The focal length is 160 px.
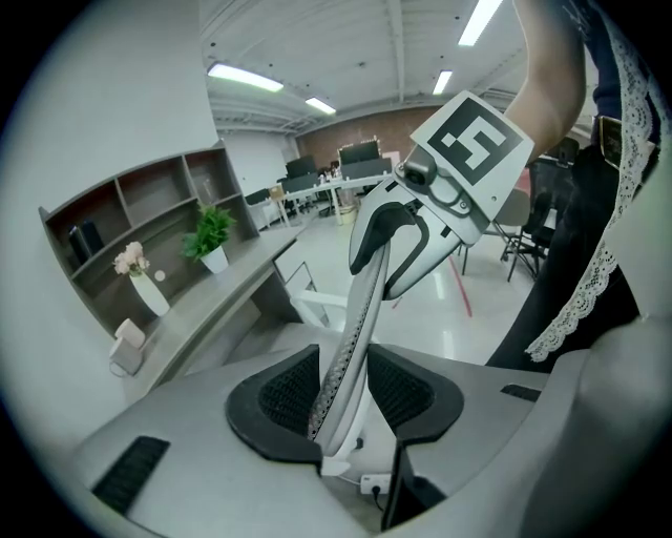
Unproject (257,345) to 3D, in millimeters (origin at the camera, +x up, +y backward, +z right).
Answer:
(-434, -786, -461)

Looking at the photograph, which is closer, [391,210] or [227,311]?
[391,210]

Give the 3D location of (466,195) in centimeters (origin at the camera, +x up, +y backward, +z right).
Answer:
(5.7, -9.8, 10.0)

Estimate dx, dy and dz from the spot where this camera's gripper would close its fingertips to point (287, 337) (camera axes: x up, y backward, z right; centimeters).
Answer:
(-32.8, -69.5, -29.5)

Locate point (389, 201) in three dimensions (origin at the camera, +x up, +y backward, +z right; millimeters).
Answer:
(67, -148, 50)

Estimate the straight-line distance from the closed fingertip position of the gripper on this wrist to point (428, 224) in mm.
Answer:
117

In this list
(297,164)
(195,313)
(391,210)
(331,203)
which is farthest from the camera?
(331,203)

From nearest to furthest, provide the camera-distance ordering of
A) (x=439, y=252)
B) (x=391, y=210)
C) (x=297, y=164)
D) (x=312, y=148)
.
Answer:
1. (x=439, y=252)
2. (x=391, y=210)
3. (x=297, y=164)
4. (x=312, y=148)

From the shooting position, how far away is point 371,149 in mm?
2100

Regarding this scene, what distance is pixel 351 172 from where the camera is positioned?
2.364m

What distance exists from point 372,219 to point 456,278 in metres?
1.435

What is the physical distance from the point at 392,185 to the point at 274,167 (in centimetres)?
564.8

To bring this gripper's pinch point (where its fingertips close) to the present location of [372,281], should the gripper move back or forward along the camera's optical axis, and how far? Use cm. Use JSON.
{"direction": "forward", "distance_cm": 3.6}

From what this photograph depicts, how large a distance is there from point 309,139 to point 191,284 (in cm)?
619.5

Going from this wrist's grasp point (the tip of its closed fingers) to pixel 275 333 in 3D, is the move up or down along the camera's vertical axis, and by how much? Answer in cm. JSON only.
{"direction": "down", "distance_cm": 32.3}

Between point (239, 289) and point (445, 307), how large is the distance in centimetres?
125.9

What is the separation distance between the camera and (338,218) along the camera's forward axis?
291.5 centimetres

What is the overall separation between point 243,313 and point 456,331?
1366 mm

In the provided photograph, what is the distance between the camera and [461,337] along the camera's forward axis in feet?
2.639

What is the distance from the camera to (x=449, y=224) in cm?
11.4

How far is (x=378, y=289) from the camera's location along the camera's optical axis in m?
0.135

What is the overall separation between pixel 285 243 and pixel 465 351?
116.9 centimetres

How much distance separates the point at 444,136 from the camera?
8.1cm

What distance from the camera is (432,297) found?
112.0cm

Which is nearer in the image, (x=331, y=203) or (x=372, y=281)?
(x=372, y=281)

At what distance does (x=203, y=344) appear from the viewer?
1.208 feet

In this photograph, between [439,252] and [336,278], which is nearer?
[439,252]
